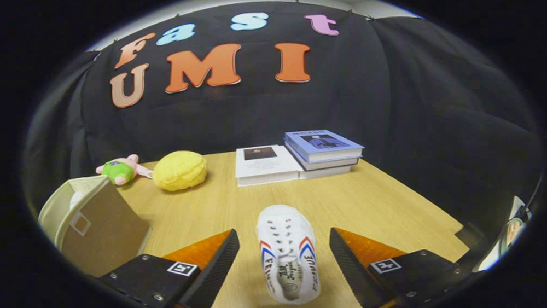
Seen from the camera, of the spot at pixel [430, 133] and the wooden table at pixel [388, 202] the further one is the spot at pixel [430, 133].
